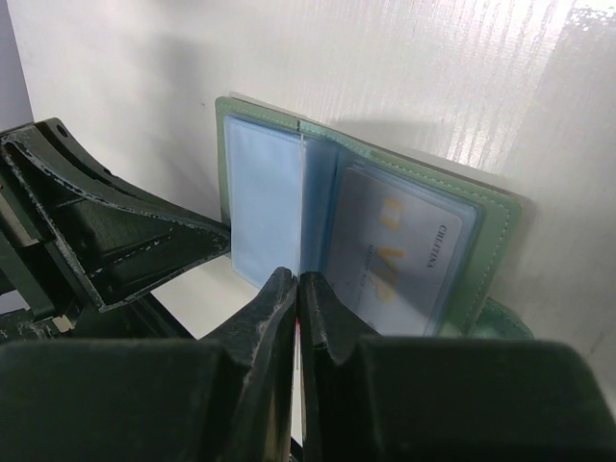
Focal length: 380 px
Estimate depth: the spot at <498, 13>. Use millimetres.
109 millimetres

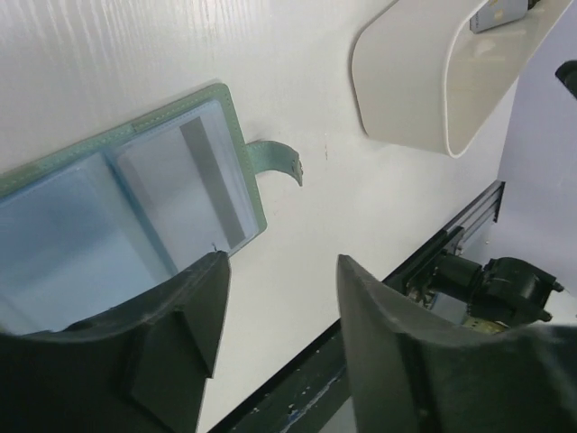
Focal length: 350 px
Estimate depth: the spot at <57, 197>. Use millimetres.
147 millimetres

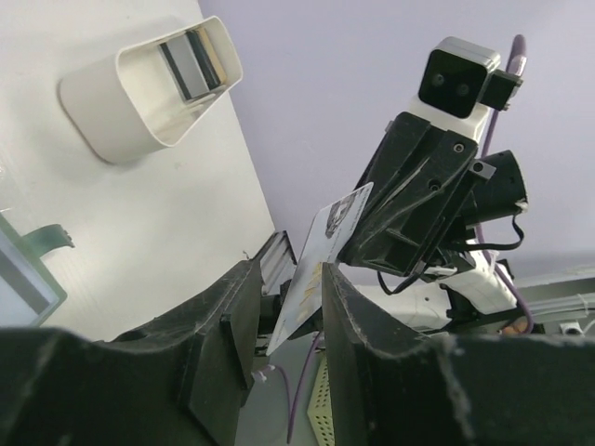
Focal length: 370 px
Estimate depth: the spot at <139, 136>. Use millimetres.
355 millimetres

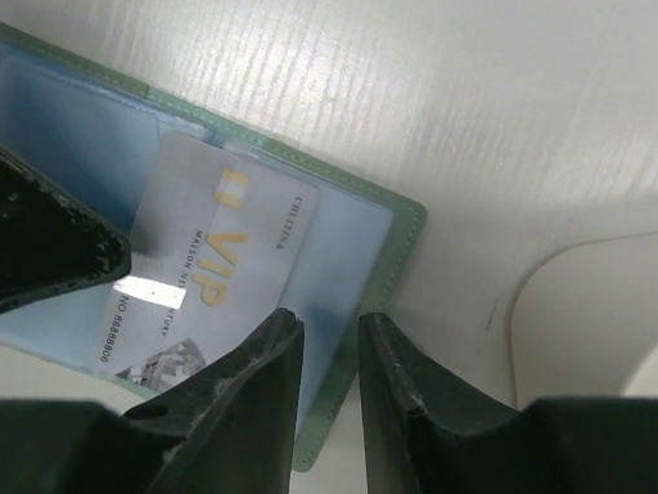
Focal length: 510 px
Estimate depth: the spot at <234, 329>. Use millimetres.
166 millimetres

